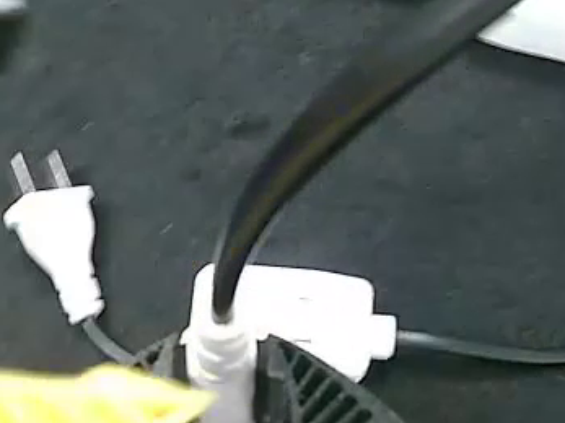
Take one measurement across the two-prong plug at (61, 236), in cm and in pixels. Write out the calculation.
Actual size ≈ 2.1 cm
Endpoints: (20, 240), (93, 234)
Size in the image = √((93 - 20)² + (240 - 234)²) = 73 px
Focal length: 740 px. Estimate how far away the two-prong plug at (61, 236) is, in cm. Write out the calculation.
Distance from the camera = focal length · actual size / size in the image = 740 · 2.1 / 73 = 21.3 cm
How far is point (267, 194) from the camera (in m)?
0.086
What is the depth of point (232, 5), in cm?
26.1
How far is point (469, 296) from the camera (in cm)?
22.4
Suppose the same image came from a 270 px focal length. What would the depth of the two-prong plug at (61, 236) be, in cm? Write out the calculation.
Distance from the camera = focal length · actual size / size in the image = 270 · 2.1 / 73 = 7.8 cm
